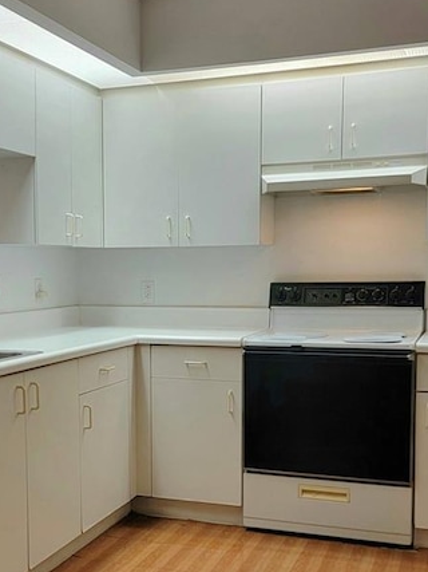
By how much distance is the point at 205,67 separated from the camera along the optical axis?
376cm

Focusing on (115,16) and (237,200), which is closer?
(115,16)

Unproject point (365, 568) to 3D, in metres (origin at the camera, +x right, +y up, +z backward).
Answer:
(0.66, -1.22, -3.37)

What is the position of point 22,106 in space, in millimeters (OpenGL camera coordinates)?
(-884, 818, -3637)

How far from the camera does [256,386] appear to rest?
3789mm

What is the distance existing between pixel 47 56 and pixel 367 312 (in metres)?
2.05

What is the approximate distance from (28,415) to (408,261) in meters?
2.23

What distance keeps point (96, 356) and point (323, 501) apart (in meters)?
1.27

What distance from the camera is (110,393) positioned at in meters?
3.70

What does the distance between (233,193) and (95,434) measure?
1488 mm

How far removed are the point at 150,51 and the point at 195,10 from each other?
0.28 metres

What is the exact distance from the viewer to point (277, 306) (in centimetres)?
438

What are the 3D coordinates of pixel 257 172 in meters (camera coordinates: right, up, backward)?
(0.22, 0.58, -4.18)

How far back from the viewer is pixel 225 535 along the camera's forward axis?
3.77 m

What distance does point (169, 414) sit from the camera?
3950 millimetres

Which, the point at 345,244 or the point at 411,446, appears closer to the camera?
the point at 411,446

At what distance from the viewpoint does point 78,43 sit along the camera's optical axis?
3.29 m

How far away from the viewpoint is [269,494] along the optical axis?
3.79 meters

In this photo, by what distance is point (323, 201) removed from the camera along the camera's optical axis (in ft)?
14.3

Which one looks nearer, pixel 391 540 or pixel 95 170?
pixel 391 540

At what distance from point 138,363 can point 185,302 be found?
0.72 m
